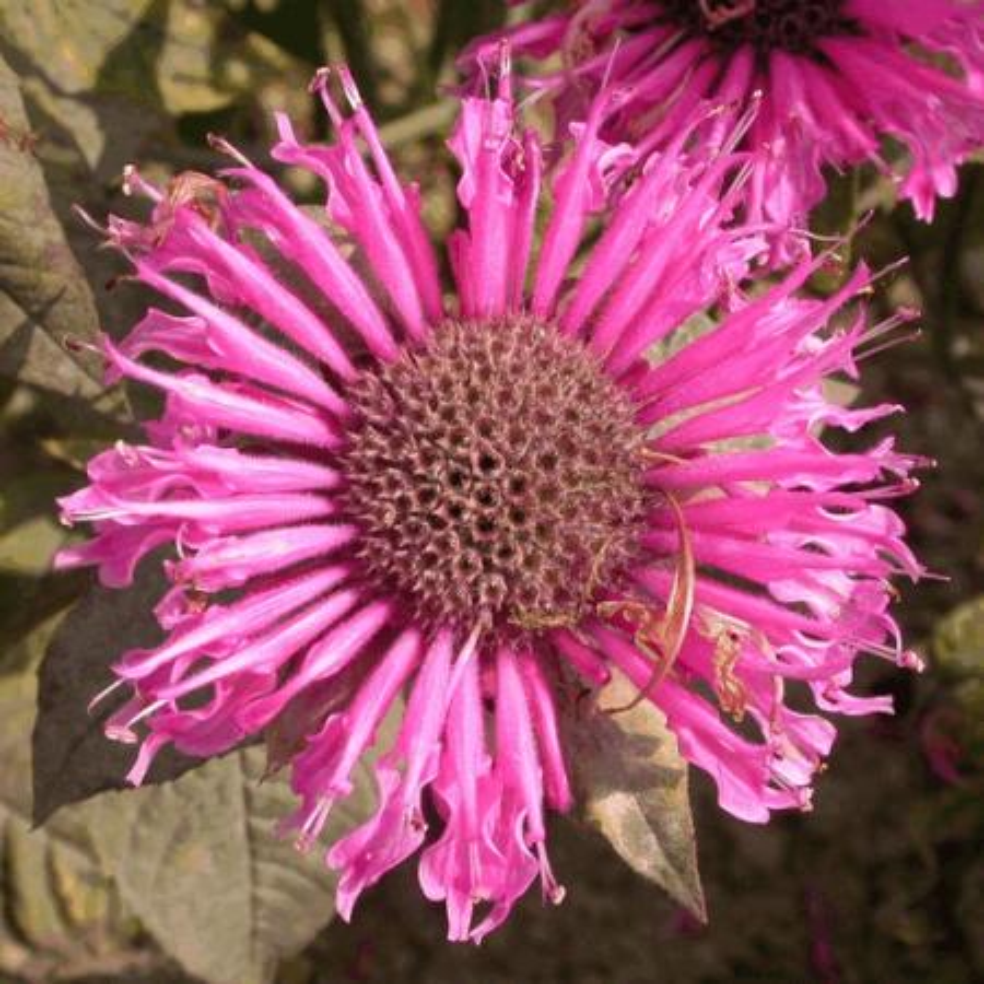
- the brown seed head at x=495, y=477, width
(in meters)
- 0.023 m
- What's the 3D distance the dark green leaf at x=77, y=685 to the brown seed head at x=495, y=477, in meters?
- 0.036 m
